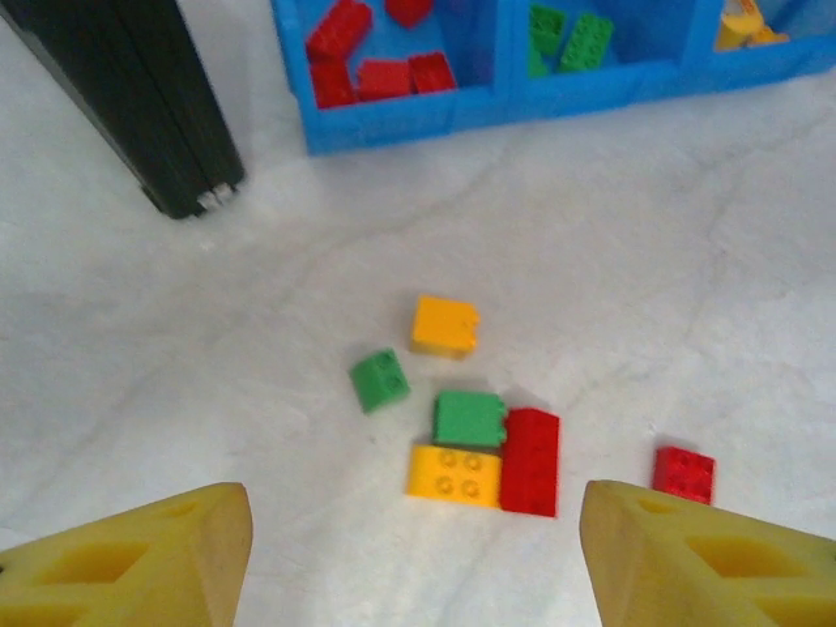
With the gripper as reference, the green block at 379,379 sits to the left.
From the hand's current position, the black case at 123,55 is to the left.
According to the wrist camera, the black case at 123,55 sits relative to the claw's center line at 3 inches up.
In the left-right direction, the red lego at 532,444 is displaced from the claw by 3 inches right.
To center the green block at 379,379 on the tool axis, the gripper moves 1 inch left and 4 inches down.
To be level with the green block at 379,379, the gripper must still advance 8 inches.
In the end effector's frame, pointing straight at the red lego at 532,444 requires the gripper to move down.
